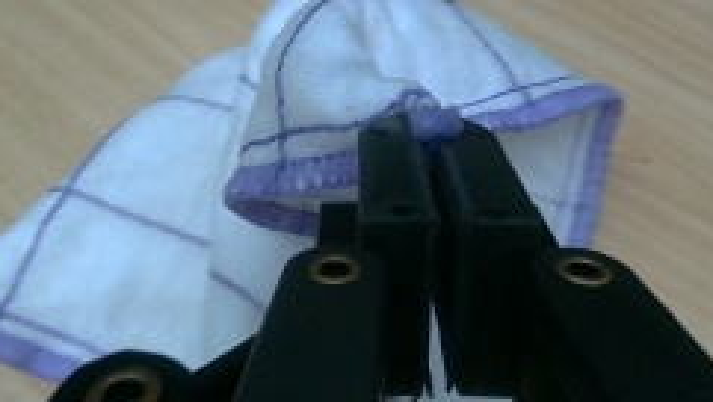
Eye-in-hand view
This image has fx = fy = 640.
In camera coordinates, the cloth seen at x=173, y=217 has a depth of 19 centimetres.
The depth of the point at x=84, y=172 is 19 centimetres.
In terms of distance to the camera, between the point at x=581, y=214 and the point at x=587, y=376 the larger belongs to the point at x=581, y=214.
The scene depth at the point at x=377, y=104 is 12 centimetres.
